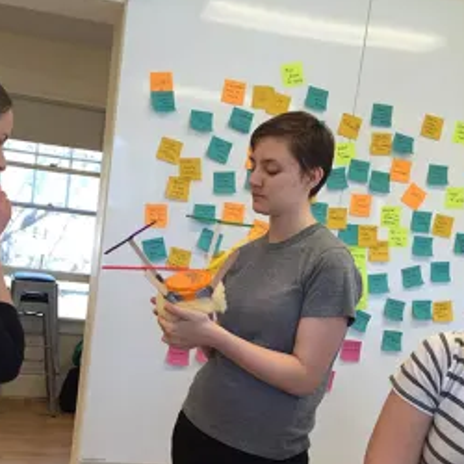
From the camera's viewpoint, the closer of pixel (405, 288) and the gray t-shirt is the gray t-shirt.
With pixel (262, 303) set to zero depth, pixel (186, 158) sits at 89 cm.
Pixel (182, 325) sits 173 cm from the camera.
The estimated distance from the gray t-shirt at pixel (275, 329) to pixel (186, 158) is 108 cm.
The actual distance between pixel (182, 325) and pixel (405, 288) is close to 151 cm.
